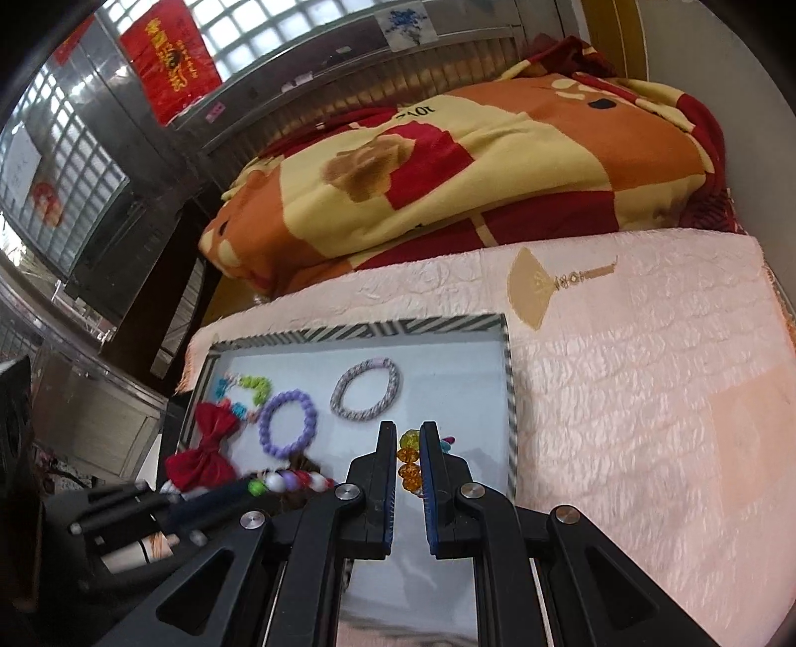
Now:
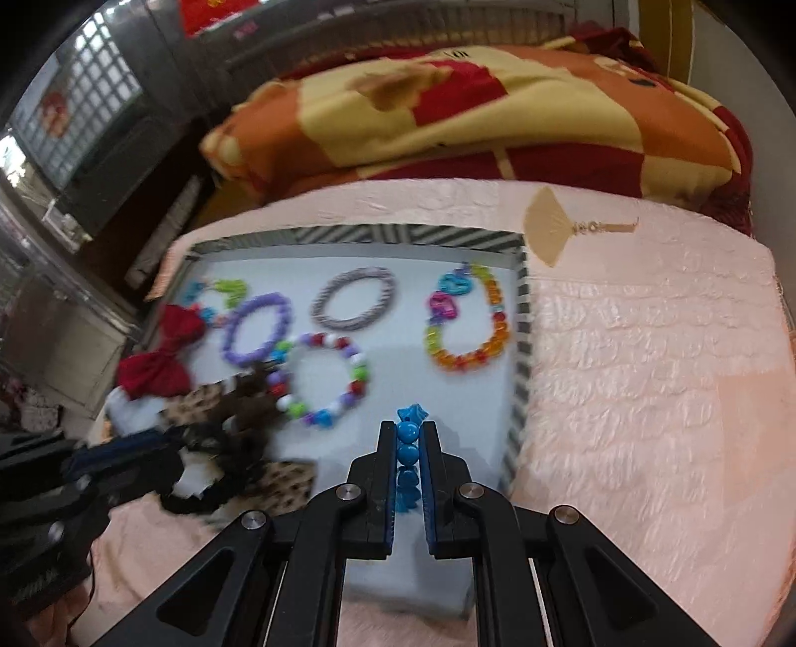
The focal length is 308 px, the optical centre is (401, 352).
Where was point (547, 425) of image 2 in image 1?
[543, 480]
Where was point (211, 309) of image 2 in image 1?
[241, 405]
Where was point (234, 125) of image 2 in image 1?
[225, 223]
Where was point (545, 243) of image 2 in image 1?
[530, 305]
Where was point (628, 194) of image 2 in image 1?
[605, 231]
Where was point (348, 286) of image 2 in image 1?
[359, 378]
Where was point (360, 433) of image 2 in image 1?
hidden
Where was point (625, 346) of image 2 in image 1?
[612, 394]
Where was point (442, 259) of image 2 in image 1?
[437, 342]
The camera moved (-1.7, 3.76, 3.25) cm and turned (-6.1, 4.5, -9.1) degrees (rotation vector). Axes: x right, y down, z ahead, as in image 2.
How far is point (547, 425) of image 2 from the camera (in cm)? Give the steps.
Match in image 1: (543, 480)
Lens distortion: too large to triangulate
Depth by eye ≈ 16.3 cm
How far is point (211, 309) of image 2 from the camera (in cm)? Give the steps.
Match in image 1: (241, 405)
Lens distortion: too large to triangulate
Depth by eye ≈ 25.0 cm
